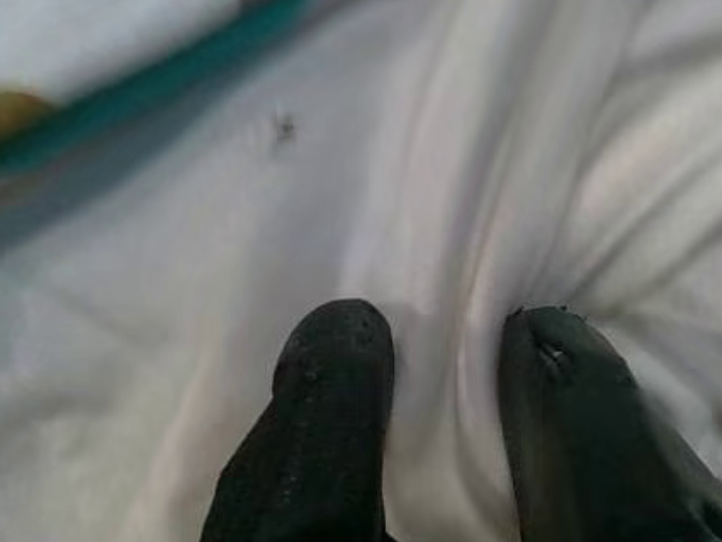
Looking through the camera, the spot at (199, 321) is about 11.8 centimetres away.
The spot at (192, 77) lies at roughly 10.2 centimetres from the camera.
From where the picture was taken, the spot at (327, 265) is about 11.0 centimetres away.
The distance from the camera to the spot at (247, 529) is 6.2 centimetres.
